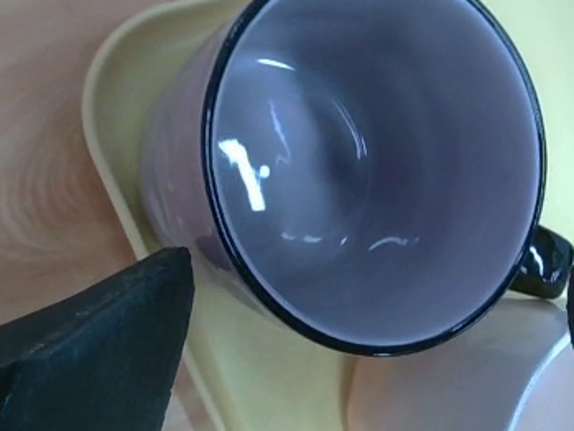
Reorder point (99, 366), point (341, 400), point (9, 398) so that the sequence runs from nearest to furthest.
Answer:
point (9, 398) < point (99, 366) < point (341, 400)

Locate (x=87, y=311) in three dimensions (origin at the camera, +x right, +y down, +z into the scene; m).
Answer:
(-0.031, 0.015, 0.109)

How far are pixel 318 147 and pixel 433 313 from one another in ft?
0.269

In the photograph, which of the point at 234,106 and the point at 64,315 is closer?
the point at 64,315

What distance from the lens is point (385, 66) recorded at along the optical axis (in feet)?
0.631

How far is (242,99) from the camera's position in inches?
8.20

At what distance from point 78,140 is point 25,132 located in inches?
0.55

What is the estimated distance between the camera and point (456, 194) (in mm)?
182

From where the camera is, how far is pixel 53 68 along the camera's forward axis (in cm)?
19.7

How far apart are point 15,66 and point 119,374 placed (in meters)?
0.115

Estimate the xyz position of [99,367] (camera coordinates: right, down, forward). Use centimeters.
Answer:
(-2.9, 2.4, 10.8)

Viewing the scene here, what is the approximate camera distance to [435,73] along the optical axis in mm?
179

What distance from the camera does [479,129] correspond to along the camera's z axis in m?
0.175

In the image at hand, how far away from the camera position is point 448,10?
0.157 metres

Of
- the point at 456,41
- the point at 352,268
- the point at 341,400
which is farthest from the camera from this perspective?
the point at 341,400

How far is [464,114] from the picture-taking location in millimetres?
179

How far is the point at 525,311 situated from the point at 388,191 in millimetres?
62

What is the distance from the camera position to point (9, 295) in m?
0.194

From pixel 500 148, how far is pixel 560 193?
12.1 centimetres

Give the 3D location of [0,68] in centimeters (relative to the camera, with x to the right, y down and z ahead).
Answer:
(-8.0, -4.2, 19.2)

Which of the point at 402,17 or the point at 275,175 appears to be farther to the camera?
the point at 275,175

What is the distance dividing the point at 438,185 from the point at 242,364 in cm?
8.7

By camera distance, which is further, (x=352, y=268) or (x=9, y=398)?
(x=352, y=268)
